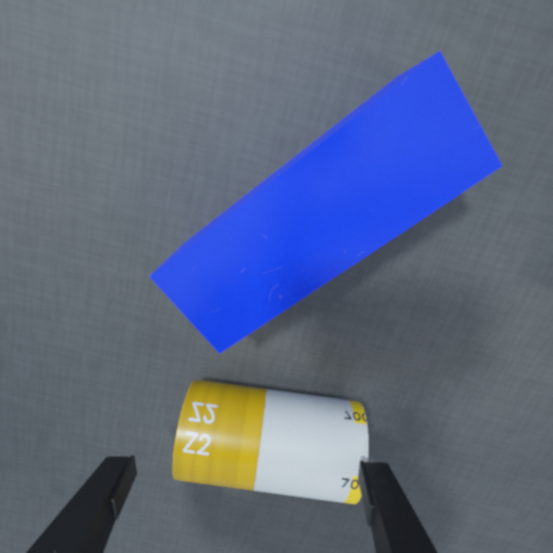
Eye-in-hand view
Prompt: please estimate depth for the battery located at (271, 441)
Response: It's 11.8 cm away.

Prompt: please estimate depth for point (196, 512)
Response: It's 17.1 cm away.

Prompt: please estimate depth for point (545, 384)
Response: It's 14.0 cm away.

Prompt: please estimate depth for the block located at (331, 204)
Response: It's 8.8 cm away.

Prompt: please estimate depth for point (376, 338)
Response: It's 13.6 cm away.

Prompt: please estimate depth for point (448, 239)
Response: It's 12.2 cm away.

